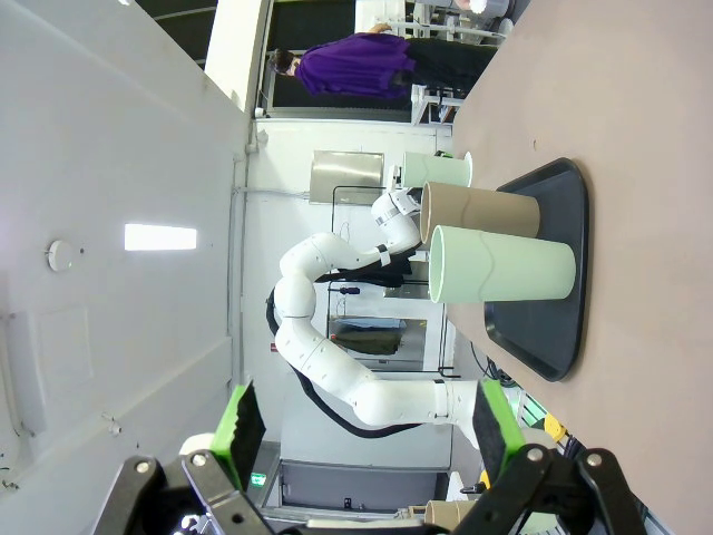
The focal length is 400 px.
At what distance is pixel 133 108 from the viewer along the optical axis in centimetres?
220.6

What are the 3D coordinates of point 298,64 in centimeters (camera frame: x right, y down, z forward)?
(-43.5, -142.9, 241.4)

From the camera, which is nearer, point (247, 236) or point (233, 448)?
point (233, 448)

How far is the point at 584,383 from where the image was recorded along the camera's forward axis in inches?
14.84

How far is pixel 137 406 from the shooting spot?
7.855 feet

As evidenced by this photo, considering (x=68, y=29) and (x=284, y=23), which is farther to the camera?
(x=284, y=23)

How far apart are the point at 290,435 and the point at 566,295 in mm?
4451

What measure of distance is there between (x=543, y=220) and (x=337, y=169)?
4136 millimetres

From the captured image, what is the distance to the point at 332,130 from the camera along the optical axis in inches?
176.51

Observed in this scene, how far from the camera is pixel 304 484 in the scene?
14.369 feet

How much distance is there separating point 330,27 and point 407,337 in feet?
12.812

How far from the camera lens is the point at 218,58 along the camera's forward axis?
4.027m

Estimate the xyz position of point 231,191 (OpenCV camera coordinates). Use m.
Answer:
(-1.455, -0.963, 4.225)

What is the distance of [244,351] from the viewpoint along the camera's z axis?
4423mm

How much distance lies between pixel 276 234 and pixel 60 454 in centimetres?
329.4

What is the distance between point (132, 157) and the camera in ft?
7.506

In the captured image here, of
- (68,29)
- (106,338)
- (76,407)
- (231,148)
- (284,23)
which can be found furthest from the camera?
(284,23)

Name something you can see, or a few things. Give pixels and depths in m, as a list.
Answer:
- tray [556, 336]: 0.445 m
